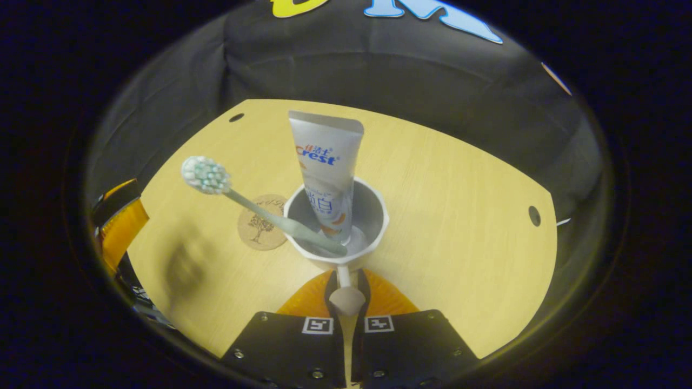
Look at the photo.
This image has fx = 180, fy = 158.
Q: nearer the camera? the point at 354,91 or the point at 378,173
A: the point at 378,173
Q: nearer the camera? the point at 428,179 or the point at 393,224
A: the point at 393,224
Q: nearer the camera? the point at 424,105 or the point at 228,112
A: the point at 424,105
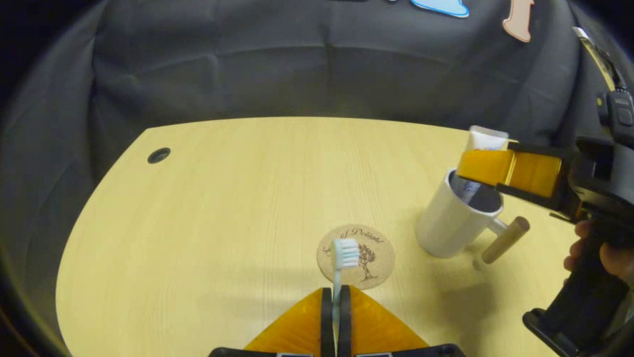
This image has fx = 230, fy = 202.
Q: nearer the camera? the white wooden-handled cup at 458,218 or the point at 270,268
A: the white wooden-handled cup at 458,218
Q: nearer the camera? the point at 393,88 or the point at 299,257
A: the point at 299,257
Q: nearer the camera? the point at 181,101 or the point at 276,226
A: the point at 276,226
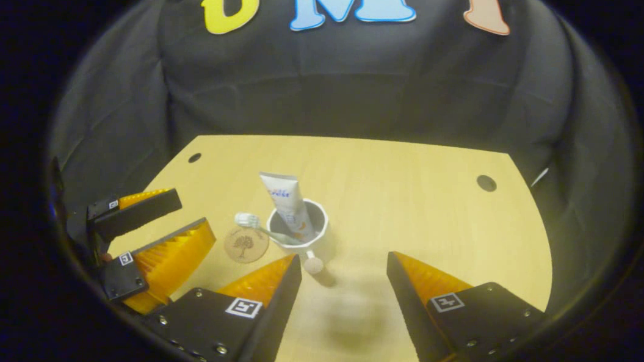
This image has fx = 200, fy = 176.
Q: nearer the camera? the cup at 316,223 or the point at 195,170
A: the cup at 316,223
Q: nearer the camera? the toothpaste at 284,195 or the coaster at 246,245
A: the toothpaste
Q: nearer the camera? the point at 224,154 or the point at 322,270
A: the point at 322,270
